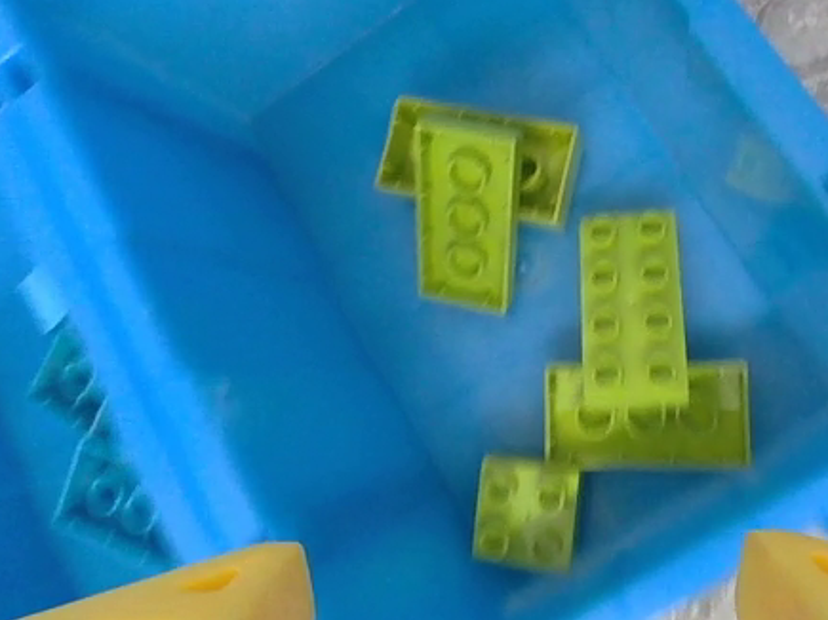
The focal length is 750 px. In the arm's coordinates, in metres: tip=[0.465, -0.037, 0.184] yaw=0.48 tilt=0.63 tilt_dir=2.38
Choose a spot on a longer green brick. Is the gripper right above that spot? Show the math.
Longer green brick: pixel (699, 436)
Where the gripper would land: (626, 466)
Offset right in the image ≈ 0.024 m
Offset up in the image ≈ 0.009 m
Image right, in the arm's axes = (cos(yaw), sin(yaw)) = (cos(0.48), sin(0.48)) = (0.887, 0.462)
Image up, in the arm's axes = (-sin(yaw), cos(yaw)) = (-0.462, 0.887)
Move = offset right × image right + offset up × image up = 0.024 × (0.887, 0.462) + 0.009 × (-0.462, 0.887) = (0.017, 0.019) m
New position = tip + move = (0.465, -0.037) + (0.017, 0.019) = (0.482, -0.018) m
Length of the move = √(0.017² + 0.019²) = 0.025 m
Lined up (within 0.02 m)? 0.025 ≥ 0.02, so no
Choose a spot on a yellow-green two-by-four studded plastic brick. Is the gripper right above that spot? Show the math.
Yellow-green two-by-four studded plastic brick: pixel (632, 331)
Where the gripper would land: (626, 466)
Offset right in the image ≈ 0.005 m
Offset up in the image ≈ 0.042 m
Image right, in the arm's axes = (cos(yaw), sin(yaw)) = (cos(0.48), sin(0.48)) = (0.887, 0.462)
Image up, in the arm's axes = (-sin(yaw), cos(yaw)) = (-0.462, 0.887)
Move = offset right × image right + offset up × image up = 0.005 × (0.887, 0.462) + 0.042 × (-0.462, 0.887) = (-0.015, 0.040) m
New position = tip + move = (0.465, -0.037) + (-0.015, 0.040) = (0.450, 0.003) m
Length of the move = √((-0.015)² + 0.040²) = 0.043 m
Lined up (within 0.02 m)? 0.043 ≥ 0.02, so no
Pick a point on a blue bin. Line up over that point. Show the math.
Blue bin: pixel (166, 65)
Where the gripper would land: (626, 466)
Offset right in the image ≈ -0.137 m
Offset up in the image ≈ 0.130 m
Image right, in the arm's axes = (cos(yaw), sin(yaw)) = (cos(0.48), sin(0.48)) = (0.887, 0.462)
Image up, in the arm's axes = (-sin(yaw), cos(yaw)) = (-0.462, 0.887)
Move = offset right × image right + offset up × image up = -0.137 × (0.887, 0.462) + 0.130 × (-0.462, 0.887) = (-0.182, 0.052) m
New position = tip + move = (0.465, -0.037) + (-0.182, 0.052) = (0.283, 0.015) m
Length of the move = √((-0.182)² + 0.052²) = 0.189 m
Lined up before the move (within 0.02 m)? 0.189 ≥ 0.02, so no
